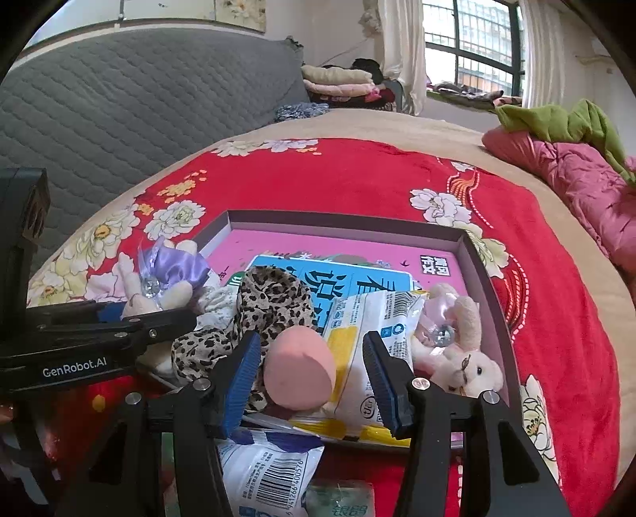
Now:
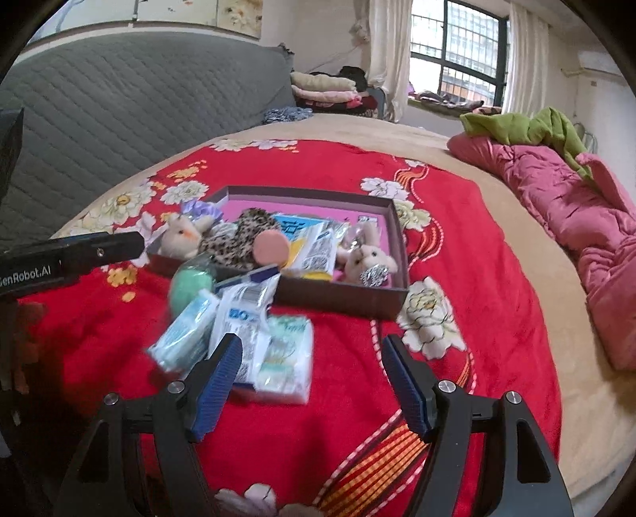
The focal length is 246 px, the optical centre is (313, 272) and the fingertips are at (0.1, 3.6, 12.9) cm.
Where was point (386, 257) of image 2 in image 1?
[493, 367]
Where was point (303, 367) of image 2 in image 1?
out of view
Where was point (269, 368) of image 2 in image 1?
out of view
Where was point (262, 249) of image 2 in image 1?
[283, 382]
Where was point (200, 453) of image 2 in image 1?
out of view
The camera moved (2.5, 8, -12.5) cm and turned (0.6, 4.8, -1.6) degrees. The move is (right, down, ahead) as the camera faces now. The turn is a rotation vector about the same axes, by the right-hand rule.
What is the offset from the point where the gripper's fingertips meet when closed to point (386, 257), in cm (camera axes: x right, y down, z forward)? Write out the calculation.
Same point in image 1: (493, 367)
Lens distortion: too large to triangulate
Depth: about 24.4 cm
Right of the camera: about 7.4 cm
Down from the camera: about -1.6 cm
From the fingertips = (right, down, depth) - fingertips = (7.4, -1.6, 24.4) - (0.1, 3.6, 12.9) = (7.3, -5.2, 11.5) cm
If I closed now, would that point be between the fingertips? no
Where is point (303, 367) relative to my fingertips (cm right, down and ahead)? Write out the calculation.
Same point in image 1: out of view, so can't triangulate
Depth: about 17.9 cm
Right of the camera: about -0.7 cm
Down from the camera: about 7.3 cm
From the fingertips = (right, down, depth) - fingertips = (-0.7, 7.3, 17.9) - (0.1, 3.6, 12.9) = (-0.8, 3.7, 5.0) cm
If I closed now, would that point be between the fingertips? no
